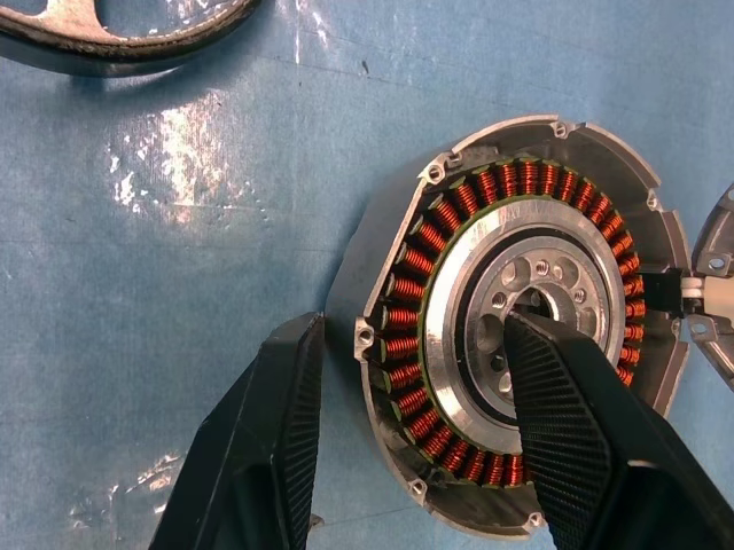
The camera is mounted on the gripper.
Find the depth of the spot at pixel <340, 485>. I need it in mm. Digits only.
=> 127
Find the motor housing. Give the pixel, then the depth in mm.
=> <463, 332>, 102 mm
